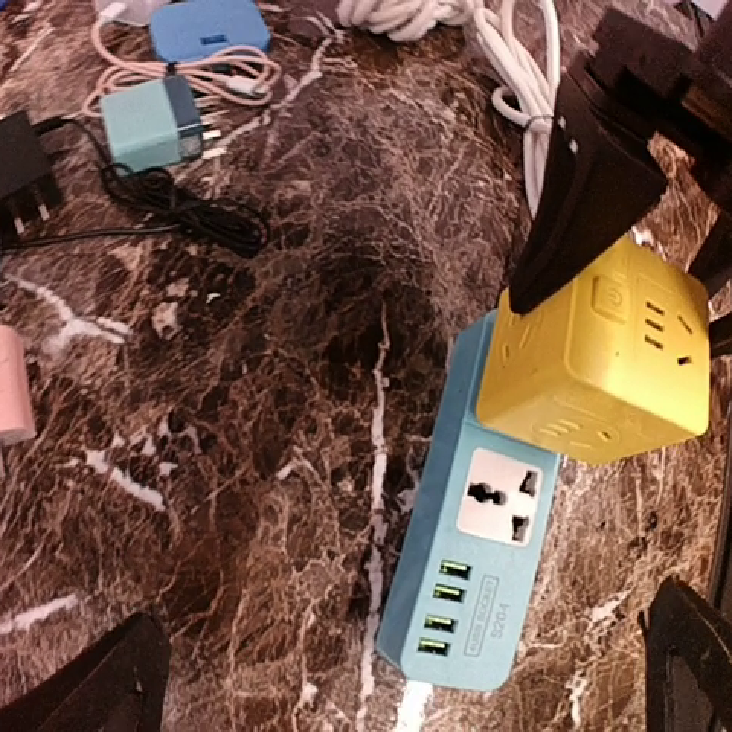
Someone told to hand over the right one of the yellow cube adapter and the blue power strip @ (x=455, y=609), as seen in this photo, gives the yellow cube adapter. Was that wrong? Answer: No
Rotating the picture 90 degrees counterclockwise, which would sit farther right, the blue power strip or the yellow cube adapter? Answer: The blue power strip
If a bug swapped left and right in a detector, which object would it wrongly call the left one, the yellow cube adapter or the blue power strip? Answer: The yellow cube adapter
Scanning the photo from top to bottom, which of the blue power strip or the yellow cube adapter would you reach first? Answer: The yellow cube adapter
